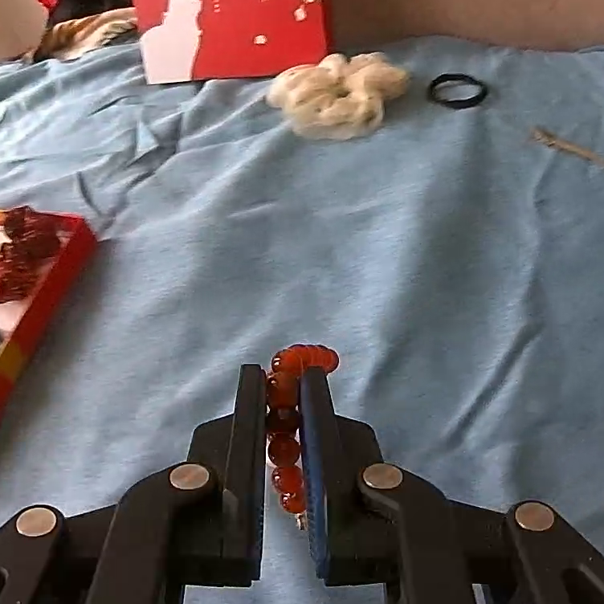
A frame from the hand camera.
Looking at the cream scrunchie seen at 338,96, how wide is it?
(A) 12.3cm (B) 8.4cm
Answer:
(A) 12.3cm
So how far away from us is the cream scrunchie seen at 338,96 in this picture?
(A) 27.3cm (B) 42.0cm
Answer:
(B) 42.0cm
